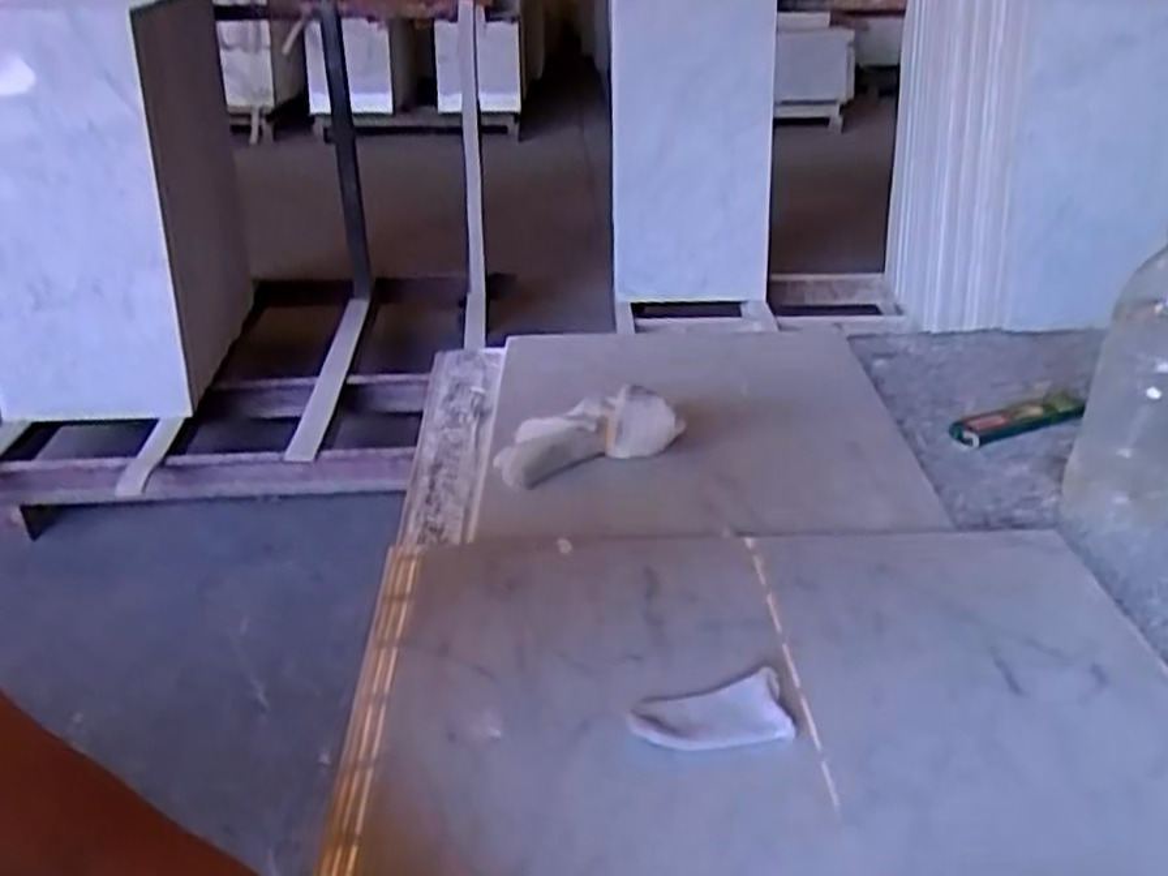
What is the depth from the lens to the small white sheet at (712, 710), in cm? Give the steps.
Opposite edges: (630, 730), (779, 688)
True size parallel to the image plane: about 7.0 cm
Size in the image = sqrt((779 - 630)^2 + (730 - 688)^2) = 155 px
Focal length: about 970 px
Distance = focal length * true size / size in the image = 970 * 7.0 / 155 = 43.8 cm
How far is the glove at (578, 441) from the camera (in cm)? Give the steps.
Opposite edges: (493, 466), (679, 416)
True size parallel to the image plane: about 13.4 cm
Size in the image = sqrt((679 - 493)^2 + (466 - 416)^2) = 193 px
Distance = focal length * true size / size in the image = 970 * 13.4 / 193 = 67.3 cm
